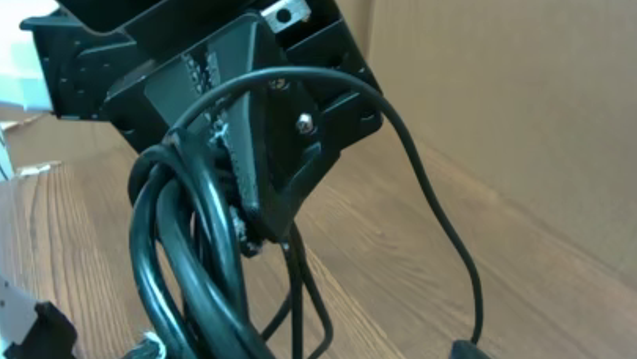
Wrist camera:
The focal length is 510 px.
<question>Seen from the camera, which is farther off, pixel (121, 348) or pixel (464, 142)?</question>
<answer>pixel (464, 142)</answer>
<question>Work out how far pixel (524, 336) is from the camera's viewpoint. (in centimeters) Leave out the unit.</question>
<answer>67.8</answer>
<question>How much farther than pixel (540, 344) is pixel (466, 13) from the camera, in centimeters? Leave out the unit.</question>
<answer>25.1</answer>
